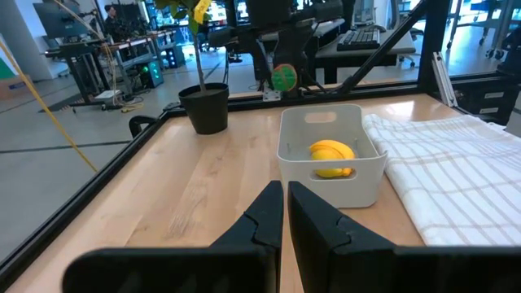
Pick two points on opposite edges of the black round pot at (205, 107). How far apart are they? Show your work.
Actual span ≈ 9.6 cm
Edges: (186, 112), (227, 105)
Apparent span = √((227 - 186)² + (112 - 105)²) = 42 px
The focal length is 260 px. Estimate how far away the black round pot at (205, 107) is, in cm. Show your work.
Depth = focal length · actual span / apparent span = 260 · 9.6 / 42 = 59.4 cm
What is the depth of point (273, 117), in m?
0.68
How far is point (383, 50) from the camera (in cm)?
67.5
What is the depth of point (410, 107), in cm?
63.5
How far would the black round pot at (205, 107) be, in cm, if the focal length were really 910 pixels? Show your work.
Depth = focal length · actual span / apparent span = 910 · 9.6 / 42 = 208.0 cm
